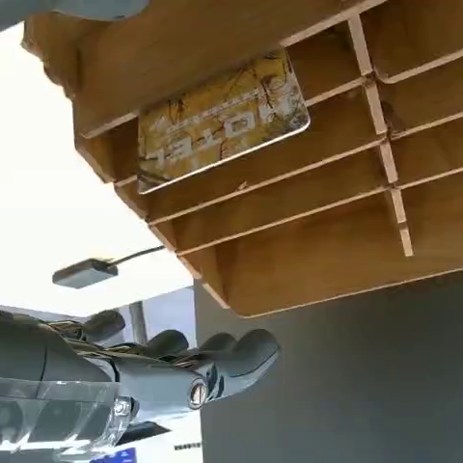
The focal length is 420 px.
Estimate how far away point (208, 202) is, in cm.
18.1
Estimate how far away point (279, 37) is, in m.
0.130
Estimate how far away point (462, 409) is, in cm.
24.6
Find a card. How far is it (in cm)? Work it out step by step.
Pixel: (219, 122)
Endpoints: (138, 151), (299, 86)
Size in the image = √((299 - 138)² + (151 - 86)²) = 174 px
True size ≈ 5.4 cm
Distance = focal length × true size / size in the image = 420 × 5.4 / 174 = 13.0 cm
